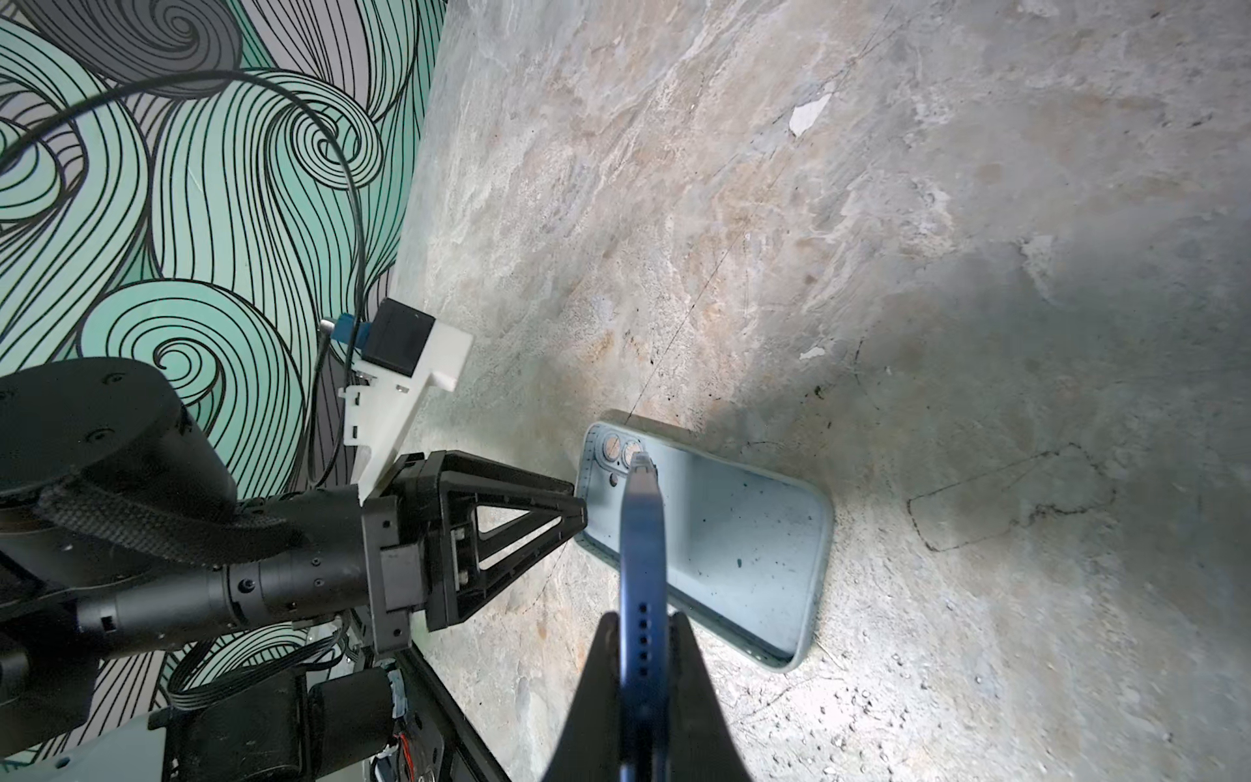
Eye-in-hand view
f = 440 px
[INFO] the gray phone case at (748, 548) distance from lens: 8 inches
